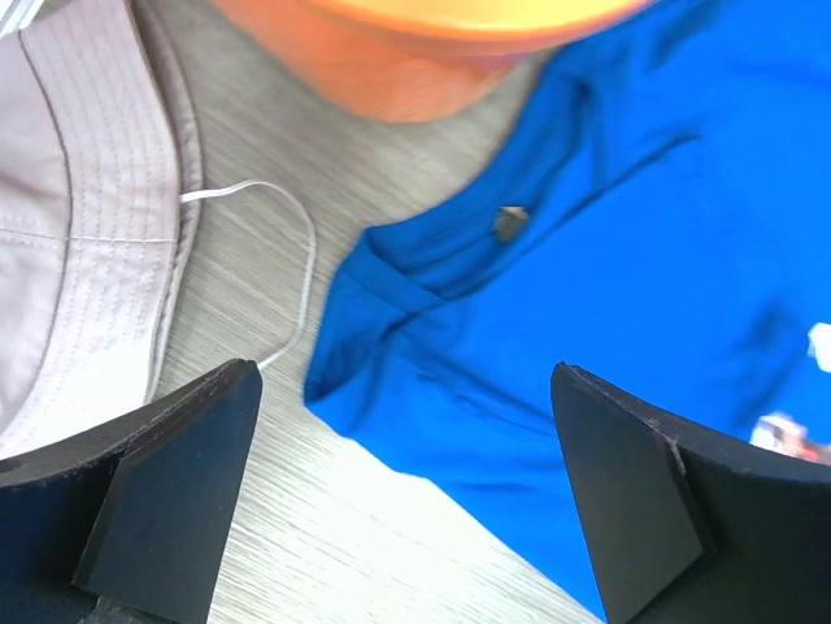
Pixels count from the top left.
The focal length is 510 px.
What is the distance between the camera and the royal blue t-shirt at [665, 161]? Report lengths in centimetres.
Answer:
26.6
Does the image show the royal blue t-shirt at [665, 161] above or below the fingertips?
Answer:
above
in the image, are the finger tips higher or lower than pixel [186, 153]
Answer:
lower
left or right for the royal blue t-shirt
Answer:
right
